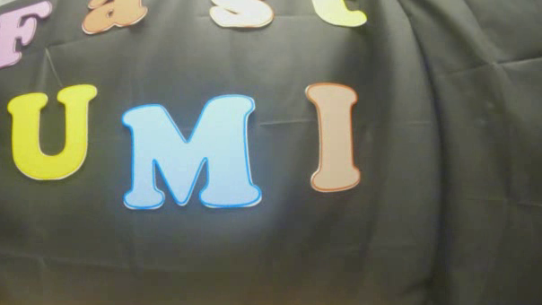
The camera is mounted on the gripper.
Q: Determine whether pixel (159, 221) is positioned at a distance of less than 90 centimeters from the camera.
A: yes
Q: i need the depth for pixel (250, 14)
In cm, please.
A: 76.7 centimeters
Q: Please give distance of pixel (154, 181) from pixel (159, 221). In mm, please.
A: 104 millimeters
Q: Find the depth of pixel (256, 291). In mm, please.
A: 621 millimeters
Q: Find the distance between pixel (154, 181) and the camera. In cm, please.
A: 63.0 centimeters
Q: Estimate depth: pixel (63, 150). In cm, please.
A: 61.5 centimeters
